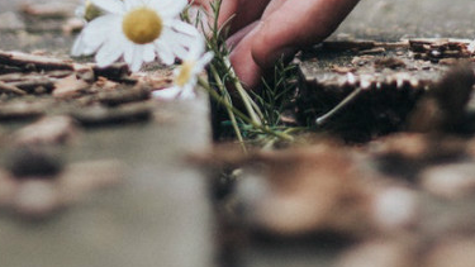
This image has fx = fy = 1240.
The camera sees the spot at pixel (56, 238) at a depth of 288 mm.
The straight-line distance between the white daisy @ (137, 23) and the small green plant @ (147, 8) is 6 mm.
Subtracting the depth of the spot at pixel (270, 222) from that of the spot at pixel (260, 103) gives 134 mm.
Seen from the camera, the small green plant @ (147, 8) lies at a depth of 389 mm.
